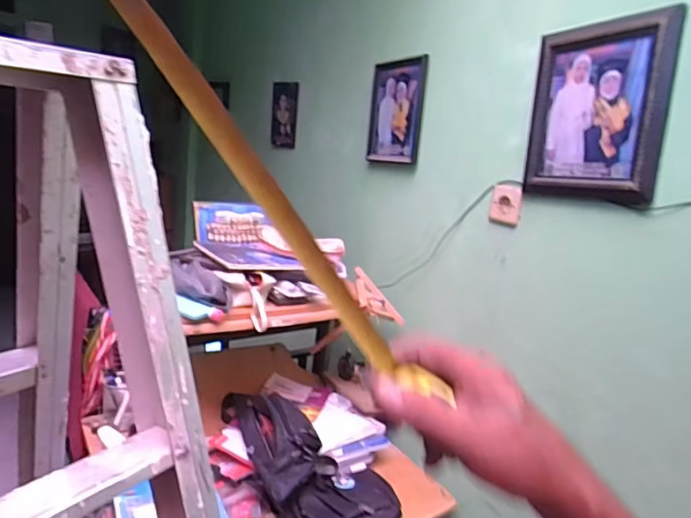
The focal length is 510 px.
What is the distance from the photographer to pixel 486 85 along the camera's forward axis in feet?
3.79

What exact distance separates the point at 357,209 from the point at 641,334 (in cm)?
89.6

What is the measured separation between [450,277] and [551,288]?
0.24 meters

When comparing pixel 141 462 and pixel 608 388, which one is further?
pixel 608 388

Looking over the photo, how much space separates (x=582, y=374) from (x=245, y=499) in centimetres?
77.9

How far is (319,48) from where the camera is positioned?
179.4 cm

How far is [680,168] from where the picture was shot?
82.5 centimetres

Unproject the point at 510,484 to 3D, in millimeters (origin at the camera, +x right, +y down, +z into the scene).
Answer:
(102, 139, 312)

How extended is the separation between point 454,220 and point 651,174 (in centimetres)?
48.2

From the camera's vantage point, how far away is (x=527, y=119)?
1.04 metres

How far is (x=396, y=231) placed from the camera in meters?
1.44

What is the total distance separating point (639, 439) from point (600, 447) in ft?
0.40

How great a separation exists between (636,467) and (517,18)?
3.134 ft

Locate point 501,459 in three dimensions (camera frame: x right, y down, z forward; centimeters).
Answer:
(9.6, 12.2, 30.8)

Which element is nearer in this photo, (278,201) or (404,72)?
(278,201)

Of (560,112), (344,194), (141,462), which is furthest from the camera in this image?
(344,194)

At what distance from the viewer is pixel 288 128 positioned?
203.4 centimetres

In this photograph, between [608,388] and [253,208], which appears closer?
[608,388]

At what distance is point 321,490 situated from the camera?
114.9cm

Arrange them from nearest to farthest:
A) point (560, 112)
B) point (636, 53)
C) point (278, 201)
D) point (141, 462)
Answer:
1. point (278, 201)
2. point (141, 462)
3. point (636, 53)
4. point (560, 112)

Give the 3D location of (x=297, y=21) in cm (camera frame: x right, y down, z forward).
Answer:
(-18.2, -89.8, 191.7)

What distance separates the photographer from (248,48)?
2342 millimetres

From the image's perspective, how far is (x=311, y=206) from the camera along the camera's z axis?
6.024 ft
